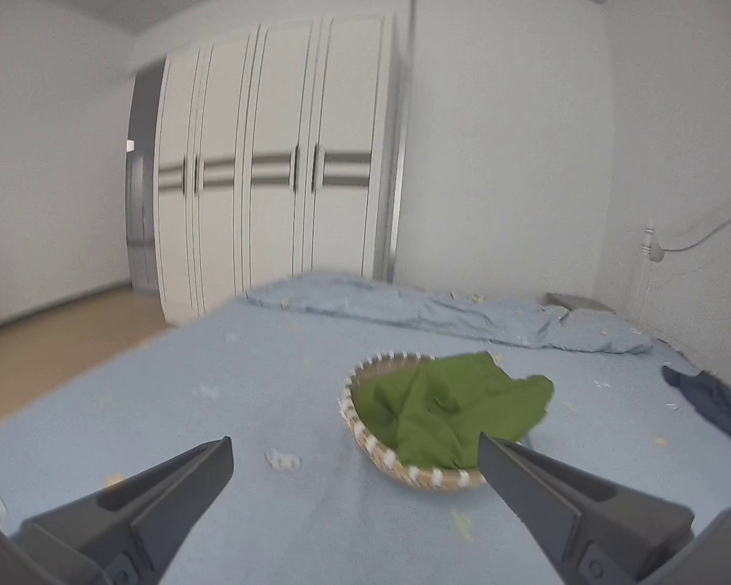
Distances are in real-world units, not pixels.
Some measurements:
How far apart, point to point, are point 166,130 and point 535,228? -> 262 cm.
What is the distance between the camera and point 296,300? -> 98 cm.
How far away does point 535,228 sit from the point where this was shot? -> 168 cm.
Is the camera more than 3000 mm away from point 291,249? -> No.
